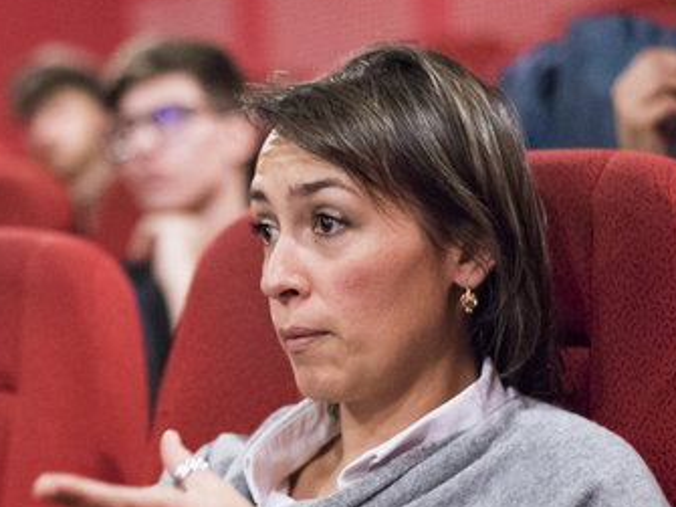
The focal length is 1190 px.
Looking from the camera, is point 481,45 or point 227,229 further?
point 481,45

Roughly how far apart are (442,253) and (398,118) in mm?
119

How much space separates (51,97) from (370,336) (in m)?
2.48

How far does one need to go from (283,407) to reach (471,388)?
0.22m

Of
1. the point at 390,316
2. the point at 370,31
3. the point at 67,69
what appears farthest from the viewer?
the point at 370,31

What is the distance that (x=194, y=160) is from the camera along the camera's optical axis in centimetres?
221

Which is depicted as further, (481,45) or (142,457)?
(481,45)

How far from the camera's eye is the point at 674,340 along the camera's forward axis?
3.25ft

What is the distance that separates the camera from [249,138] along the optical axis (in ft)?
7.58

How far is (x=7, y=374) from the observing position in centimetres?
131

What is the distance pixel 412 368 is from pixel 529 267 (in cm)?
13

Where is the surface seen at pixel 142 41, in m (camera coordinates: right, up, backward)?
(-0.39, 0.42, -2.35)

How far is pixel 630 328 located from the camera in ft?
3.36

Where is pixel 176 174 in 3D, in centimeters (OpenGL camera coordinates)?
(-30, 15, -220)

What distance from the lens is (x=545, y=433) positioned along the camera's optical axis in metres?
0.96

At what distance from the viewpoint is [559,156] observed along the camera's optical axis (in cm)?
113

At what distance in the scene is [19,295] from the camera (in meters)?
1.32

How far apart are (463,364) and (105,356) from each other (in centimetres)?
41

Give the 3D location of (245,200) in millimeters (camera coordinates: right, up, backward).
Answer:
(-174, 99, -2243)

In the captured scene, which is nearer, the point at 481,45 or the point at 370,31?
the point at 481,45

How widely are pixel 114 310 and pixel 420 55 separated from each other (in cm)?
46

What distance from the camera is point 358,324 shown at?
99 centimetres

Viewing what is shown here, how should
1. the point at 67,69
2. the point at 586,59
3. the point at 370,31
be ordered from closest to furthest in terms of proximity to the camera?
the point at 586,59 < the point at 67,69 < the point at 370,31
